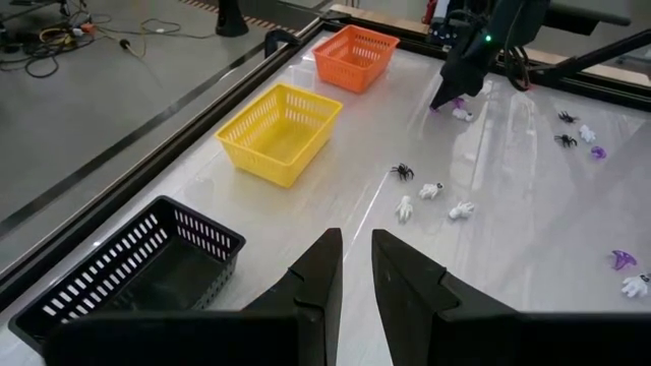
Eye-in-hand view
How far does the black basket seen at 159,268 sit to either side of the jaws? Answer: 19 cm to the left
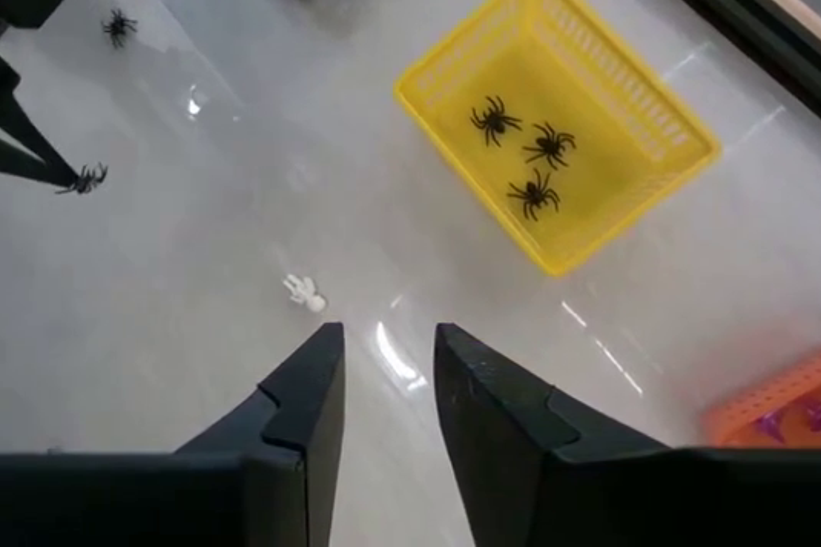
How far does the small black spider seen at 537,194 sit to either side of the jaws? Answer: 11 cm to the right
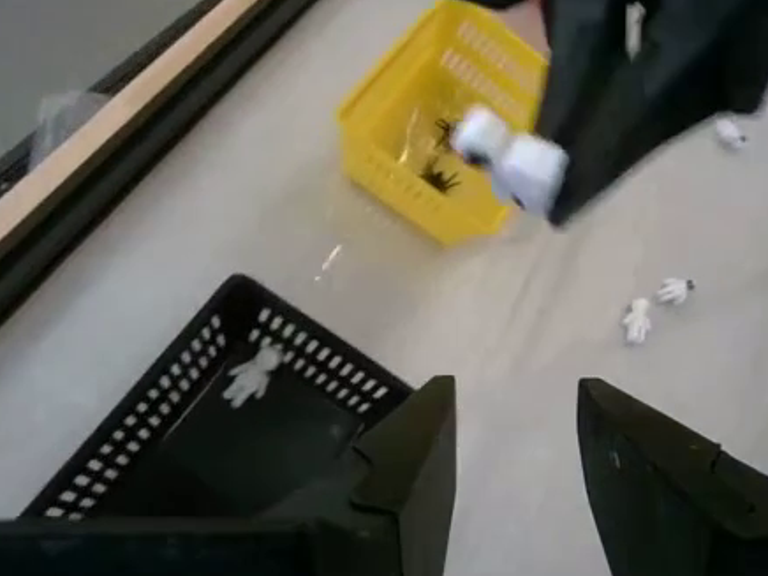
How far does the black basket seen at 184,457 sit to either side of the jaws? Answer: 15 cm to the left
